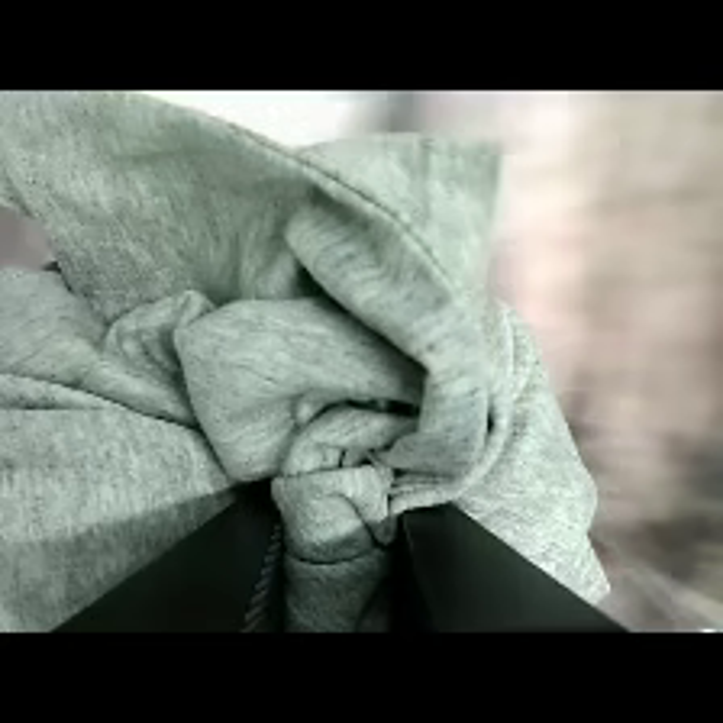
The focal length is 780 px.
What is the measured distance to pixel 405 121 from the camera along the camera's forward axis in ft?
0.678

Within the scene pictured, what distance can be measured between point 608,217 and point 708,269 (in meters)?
0.033

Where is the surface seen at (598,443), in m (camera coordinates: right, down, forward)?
(0.080, 0.021, 0.236)

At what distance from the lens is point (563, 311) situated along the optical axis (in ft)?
0.734

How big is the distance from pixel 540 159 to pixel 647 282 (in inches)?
1.87

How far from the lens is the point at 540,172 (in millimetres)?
212

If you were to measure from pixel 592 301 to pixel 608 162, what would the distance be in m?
0.039

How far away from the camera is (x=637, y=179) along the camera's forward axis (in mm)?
213

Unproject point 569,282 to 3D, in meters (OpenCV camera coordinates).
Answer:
(0.066, -0.026, 0.221)

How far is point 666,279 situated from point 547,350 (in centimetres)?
3.9

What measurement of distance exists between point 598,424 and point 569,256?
5.3 cm

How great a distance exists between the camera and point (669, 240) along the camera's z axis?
21.8 centimetres

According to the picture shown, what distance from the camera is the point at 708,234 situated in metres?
0.218

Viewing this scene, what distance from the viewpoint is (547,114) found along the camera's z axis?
0.680ft

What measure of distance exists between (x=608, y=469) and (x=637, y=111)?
0.105 meters

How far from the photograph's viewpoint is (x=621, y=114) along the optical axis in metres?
0.208

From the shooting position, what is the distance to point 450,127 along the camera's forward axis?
0.680 feet

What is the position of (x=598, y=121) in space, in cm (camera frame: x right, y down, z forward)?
(7.0, -6.8, 20.8)
